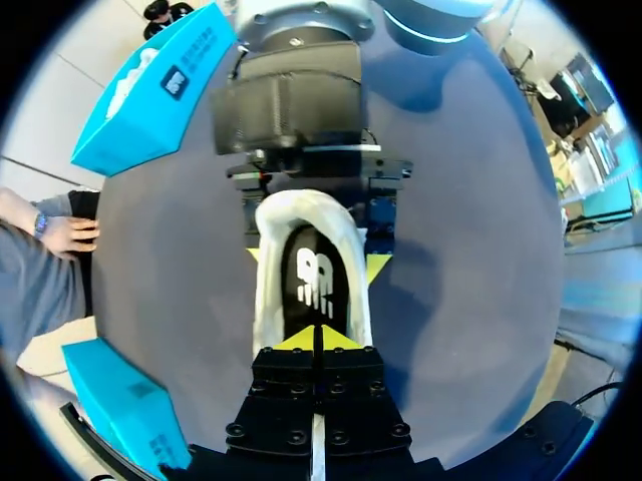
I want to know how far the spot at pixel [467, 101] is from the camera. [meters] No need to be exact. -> 0.21 meters
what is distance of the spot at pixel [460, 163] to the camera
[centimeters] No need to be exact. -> 20 centimeters
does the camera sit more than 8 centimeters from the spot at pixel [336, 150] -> Yes
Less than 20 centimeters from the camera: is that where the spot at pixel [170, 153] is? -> No
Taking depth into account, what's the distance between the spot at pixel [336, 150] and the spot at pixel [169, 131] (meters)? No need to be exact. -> 0.30 meters
